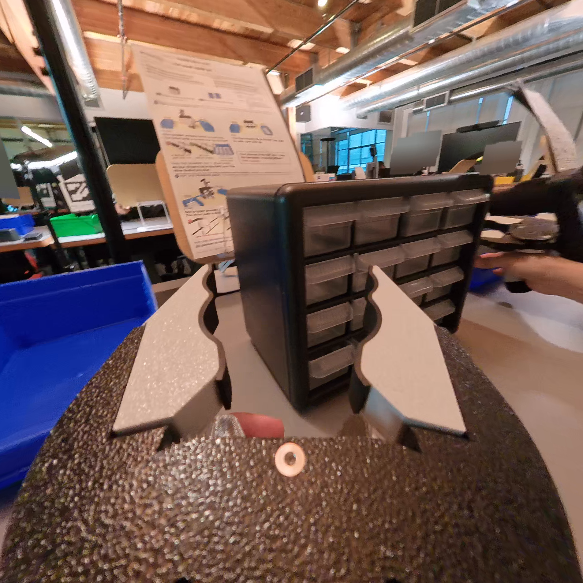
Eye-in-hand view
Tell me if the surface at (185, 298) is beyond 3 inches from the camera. Yes.
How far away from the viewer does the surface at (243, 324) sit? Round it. Approx. 16 inches.
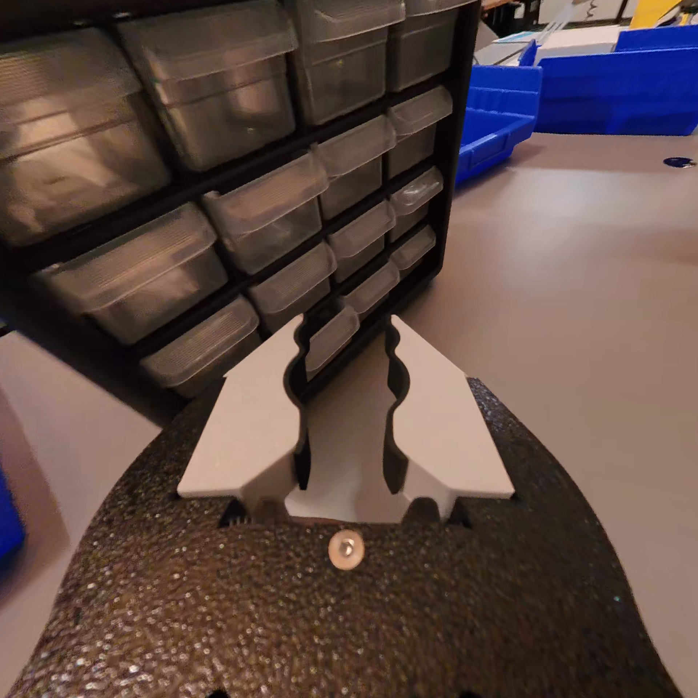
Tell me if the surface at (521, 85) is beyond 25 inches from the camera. No.
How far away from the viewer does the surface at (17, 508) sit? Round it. Approx. 8 inches.
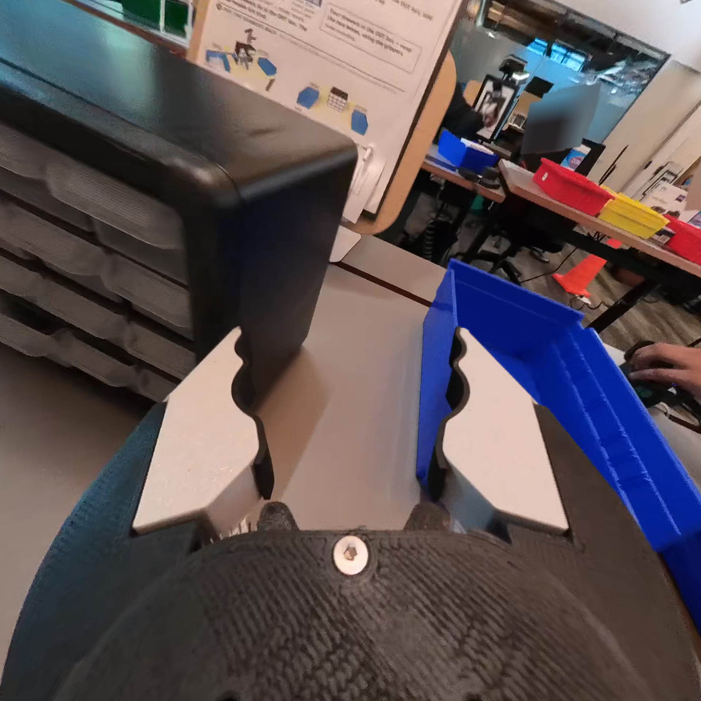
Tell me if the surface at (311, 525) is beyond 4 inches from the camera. Yes.
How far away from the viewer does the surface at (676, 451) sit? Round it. Approx. 18 inches.
